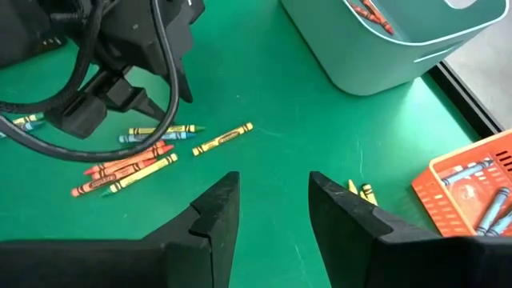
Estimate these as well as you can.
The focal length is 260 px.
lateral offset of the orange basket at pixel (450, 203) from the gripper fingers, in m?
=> 0.182 right
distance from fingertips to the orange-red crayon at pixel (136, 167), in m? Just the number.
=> 0.232
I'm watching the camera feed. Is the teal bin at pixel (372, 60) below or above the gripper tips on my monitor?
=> above
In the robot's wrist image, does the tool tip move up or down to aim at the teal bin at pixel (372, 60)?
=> up
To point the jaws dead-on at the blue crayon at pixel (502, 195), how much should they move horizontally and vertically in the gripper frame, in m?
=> 0.284 right / 0.112 down
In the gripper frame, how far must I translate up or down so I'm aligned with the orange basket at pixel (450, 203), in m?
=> 0.090 down
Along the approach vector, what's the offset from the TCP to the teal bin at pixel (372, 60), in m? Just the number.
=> 0.195
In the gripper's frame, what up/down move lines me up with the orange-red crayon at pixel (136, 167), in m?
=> 0.074 down
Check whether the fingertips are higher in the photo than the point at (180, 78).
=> no
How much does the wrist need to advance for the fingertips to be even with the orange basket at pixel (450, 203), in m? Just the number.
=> 0.120
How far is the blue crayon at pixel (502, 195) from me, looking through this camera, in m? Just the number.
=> 0.307
